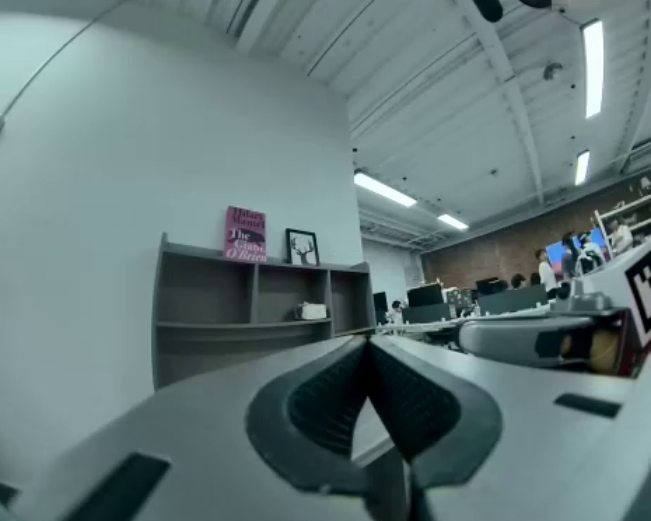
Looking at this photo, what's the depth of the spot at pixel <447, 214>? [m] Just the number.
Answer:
3.50
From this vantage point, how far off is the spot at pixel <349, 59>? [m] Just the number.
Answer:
1.25
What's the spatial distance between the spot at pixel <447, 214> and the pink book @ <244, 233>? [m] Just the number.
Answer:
3.83
